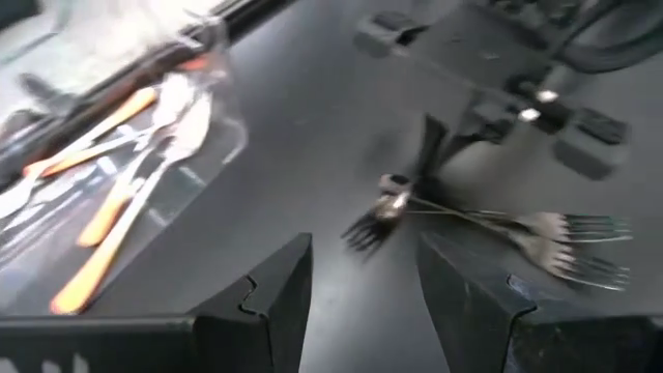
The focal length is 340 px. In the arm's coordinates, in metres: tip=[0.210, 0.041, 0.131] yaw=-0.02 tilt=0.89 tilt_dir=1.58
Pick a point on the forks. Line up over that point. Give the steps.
Forks: at (399, 208)
Spot straight below the gripper: (359, 322)
Gap right in the picture ≈ 0.035 m
Gap up in the picture ≈ 0.085 m
Picture right, in the arm's axes = (cos(yaw), sin(yaw)) = (cos(-0.02), sin(-0.02)) = (1.000, -0.020)
Picture up, in the arm's axes = (-sin(yaw), cos(yaw)) = (0.020, 1.000)
Move = gap right × picture right + gap up × picture up = 0.035 × (1.000, -0.020) + 0.085 × (0.020, 1.000) = (0.037, 0.084) m
Goal = tip + move = (0.210, 0.041) + (0.037, 0.084) = (0.247, 0.125) m
Distance to move = √(0.037² + 0.084²) = 0.092 m
Lined up to begin with (within 0.02 m)? 0.092 ≥ 0.02, so no
